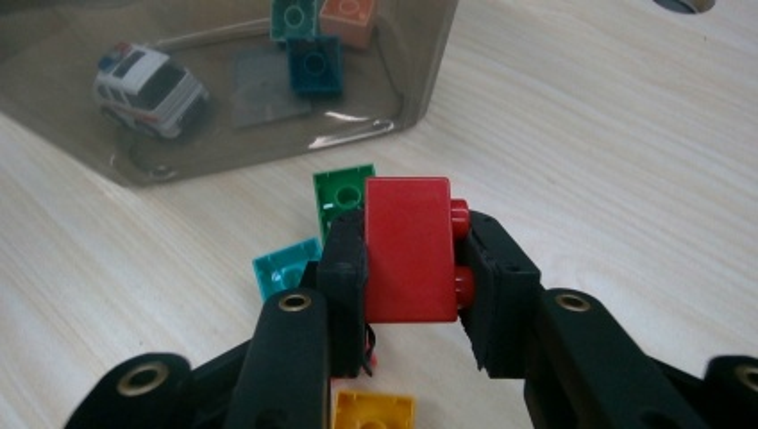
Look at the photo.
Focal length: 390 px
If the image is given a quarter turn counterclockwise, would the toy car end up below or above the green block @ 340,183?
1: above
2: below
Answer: 2: below
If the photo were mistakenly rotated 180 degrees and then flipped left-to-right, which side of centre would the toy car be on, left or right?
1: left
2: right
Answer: 1: left
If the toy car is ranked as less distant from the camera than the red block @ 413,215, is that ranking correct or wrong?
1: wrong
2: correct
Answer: 1: wrong
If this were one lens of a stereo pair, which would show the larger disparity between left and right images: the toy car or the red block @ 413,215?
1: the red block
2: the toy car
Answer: 1: the red block
